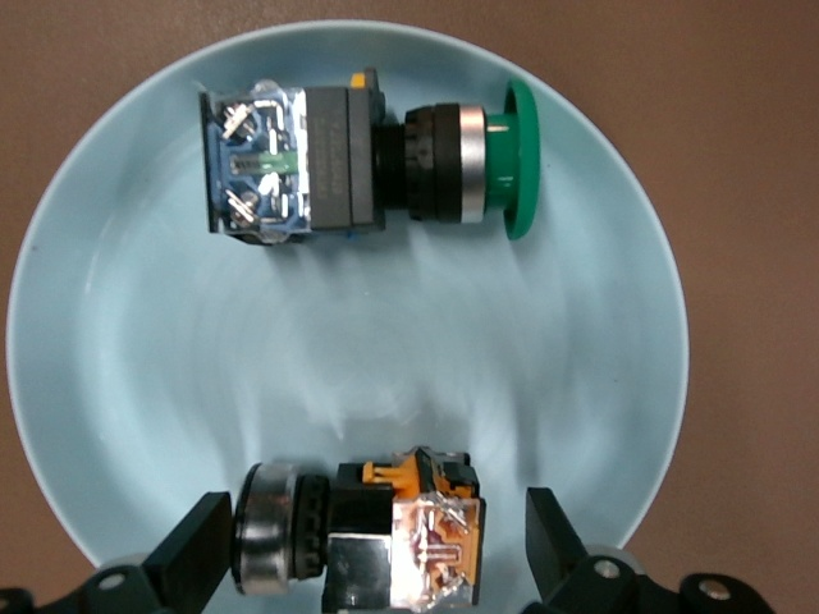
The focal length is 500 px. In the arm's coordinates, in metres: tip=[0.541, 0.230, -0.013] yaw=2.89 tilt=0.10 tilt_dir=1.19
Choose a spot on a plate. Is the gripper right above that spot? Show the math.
Plate: at (181, 354)
Going straight down, the gripper lands at: (382, 499)
Error right in the image ≈ -0.060 m
Error up in the image ≈ 0.052 m
Image right, in the arm's axes = (cos(yaw), sin(yaw)) = (cos(2.89), sin(2.89)) = (-0.969, 0.249)
Image up, in the arm's axes = (-sin(yaw), cos(yaw)) = (-0.249, -0.969)
Move = error right * image right + error up * image up = -0.060 * (-0.969, 0.249) + 0.052 * (-0.249, -0.969) = (0.045, -0.065) m
Goal = tip + move = (0.541, 0.230) + (0.045, -0.065) = (0.586, 0.165) m
Distance to move = sqrt(0.045^2 + (-0.065)^2) = 0.079 m
Lined up (within 0.02 m)? 0.079 >= 0.02, so no
